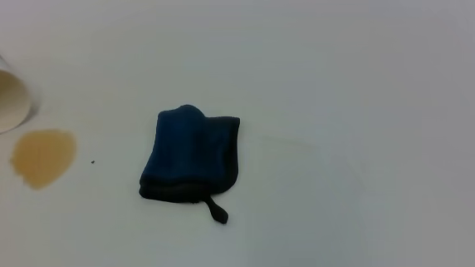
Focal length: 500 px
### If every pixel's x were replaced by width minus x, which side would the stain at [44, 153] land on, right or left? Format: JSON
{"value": "right"}

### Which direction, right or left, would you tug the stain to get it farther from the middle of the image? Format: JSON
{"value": "left"}

